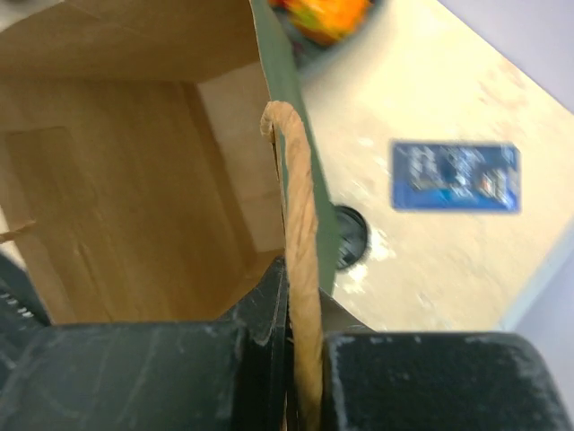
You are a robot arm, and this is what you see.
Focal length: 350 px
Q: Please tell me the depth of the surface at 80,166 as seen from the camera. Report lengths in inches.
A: approximately 6.8 in
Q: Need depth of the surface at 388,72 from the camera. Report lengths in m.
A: approximately 0.534 m
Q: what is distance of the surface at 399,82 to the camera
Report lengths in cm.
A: approximately 53.5 cm
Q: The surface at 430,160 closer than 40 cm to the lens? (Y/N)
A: N
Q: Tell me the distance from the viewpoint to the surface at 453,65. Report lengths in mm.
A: approximately 541 mm
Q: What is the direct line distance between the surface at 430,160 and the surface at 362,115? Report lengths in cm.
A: approximately 12.3 cm
